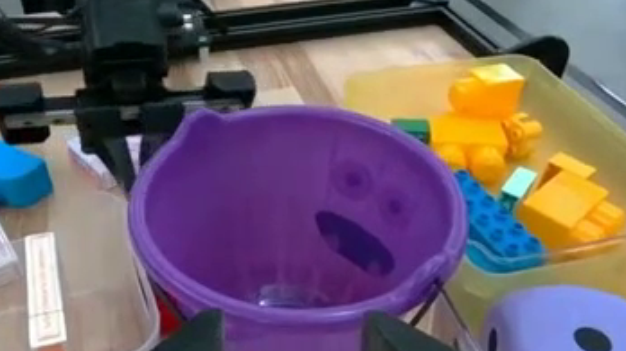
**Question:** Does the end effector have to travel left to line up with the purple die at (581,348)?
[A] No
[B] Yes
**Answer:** A

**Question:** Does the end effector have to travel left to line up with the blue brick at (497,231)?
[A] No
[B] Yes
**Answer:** A

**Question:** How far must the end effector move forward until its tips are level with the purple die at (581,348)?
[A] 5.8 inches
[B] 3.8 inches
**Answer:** A

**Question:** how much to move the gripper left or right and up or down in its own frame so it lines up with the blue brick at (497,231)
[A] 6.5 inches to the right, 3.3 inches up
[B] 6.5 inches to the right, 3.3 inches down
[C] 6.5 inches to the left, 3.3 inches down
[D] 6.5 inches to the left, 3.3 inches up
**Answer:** B

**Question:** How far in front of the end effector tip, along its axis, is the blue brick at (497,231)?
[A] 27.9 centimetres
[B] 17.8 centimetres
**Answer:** A

